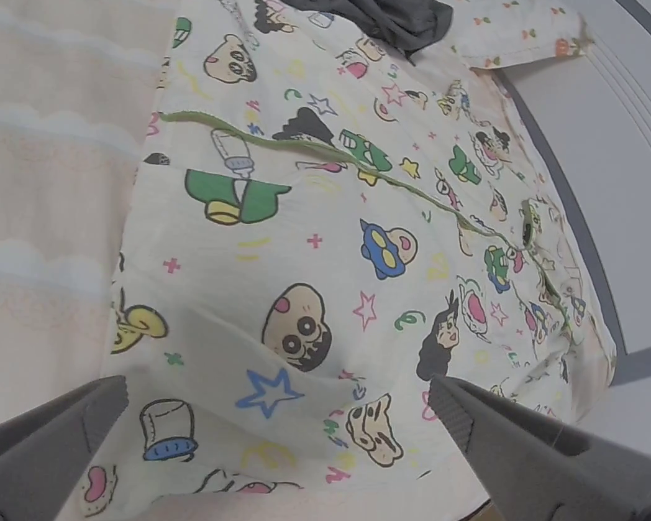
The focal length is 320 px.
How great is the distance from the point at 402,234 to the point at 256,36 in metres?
0.209

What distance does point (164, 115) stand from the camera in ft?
0.511

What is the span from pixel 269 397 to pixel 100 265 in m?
0.093

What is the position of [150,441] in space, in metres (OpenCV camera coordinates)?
(-0.070, 0.077, 0.113)

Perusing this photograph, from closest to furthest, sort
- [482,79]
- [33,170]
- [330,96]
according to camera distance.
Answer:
[33,170], [330,96], [482,79]

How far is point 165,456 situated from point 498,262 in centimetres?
33.6

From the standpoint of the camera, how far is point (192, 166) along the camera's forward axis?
0.508ft

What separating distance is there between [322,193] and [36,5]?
0.812ft

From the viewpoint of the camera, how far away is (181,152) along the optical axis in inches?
6.09

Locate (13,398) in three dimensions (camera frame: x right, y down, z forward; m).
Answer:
(-0.116, 0.058, 0.085)

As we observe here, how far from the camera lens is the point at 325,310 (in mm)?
171

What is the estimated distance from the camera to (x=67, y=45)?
0.135 meters

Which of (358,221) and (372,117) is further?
(372,117)

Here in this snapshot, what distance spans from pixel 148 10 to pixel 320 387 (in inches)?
11.30

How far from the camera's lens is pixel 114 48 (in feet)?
0.510

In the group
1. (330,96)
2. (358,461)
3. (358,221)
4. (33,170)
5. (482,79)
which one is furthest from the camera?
(482,79)

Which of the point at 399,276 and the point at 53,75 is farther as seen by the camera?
the point at 399,276

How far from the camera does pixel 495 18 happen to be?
603 millimetres

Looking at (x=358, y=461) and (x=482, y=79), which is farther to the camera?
(x=482, y=79)

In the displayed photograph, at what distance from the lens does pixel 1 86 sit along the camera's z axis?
105 mm

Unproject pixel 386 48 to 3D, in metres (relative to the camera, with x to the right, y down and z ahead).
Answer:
(0.095, -0.295, 0.398)

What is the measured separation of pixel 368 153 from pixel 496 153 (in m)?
0.261

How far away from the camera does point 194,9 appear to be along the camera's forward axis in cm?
19.2
